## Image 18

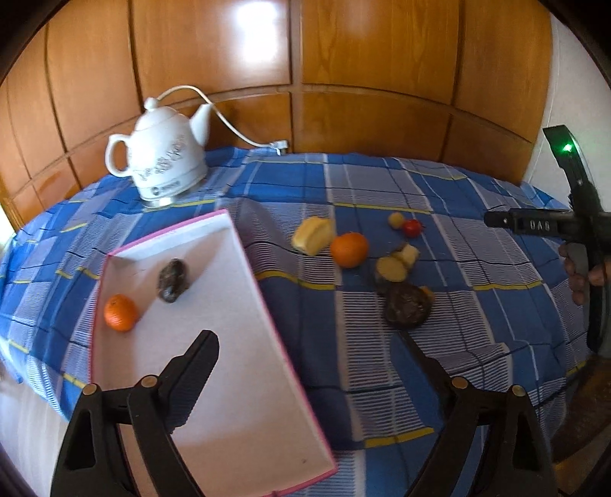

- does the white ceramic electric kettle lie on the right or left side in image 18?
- left
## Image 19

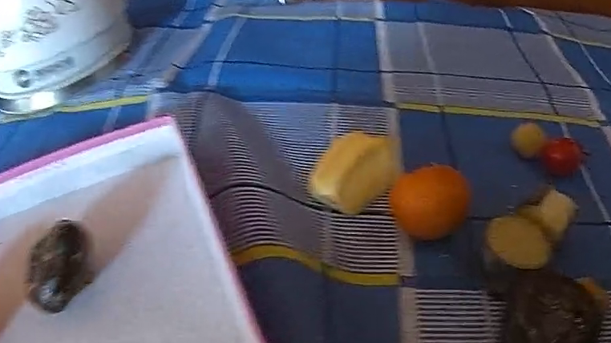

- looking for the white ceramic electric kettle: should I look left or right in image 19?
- left
